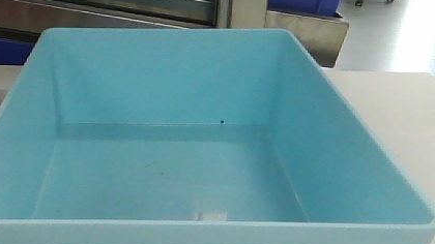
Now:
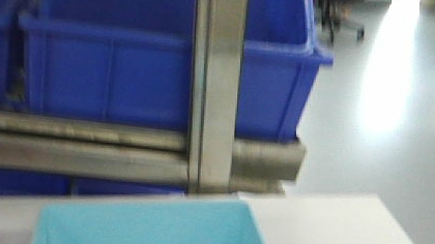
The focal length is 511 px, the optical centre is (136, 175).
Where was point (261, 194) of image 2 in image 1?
hidden
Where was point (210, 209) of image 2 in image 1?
[243, 42]
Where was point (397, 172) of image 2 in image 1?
hidden
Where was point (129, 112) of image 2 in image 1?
out of view
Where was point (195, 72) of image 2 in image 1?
out of view
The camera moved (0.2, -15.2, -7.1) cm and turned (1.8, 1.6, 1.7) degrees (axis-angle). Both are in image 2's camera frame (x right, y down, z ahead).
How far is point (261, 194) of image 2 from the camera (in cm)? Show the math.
Match in image 1: hidden, so can't triangulate
Depth ≈ 74.4 cm
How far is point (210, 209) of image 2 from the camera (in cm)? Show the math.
Match in image 1: (243, 42)
Lens distortion: small
Without the rotation = (243, 42) rotated by (-1.8, -1.6, -1.7) degrees = (224, 57)
Disparity in y = 57 - 209 = -152 px
Pixels from centre = 57 - 175 = -118 px
Depth = (focal length · move down - pixels from centre · move ahead) / disparity = (511 · (-15.2) - (-118) · (-7.1)) / (-152) = (-7767.2 - 837.8) / (-152) = -8605 / (-152) = 56.6 cm
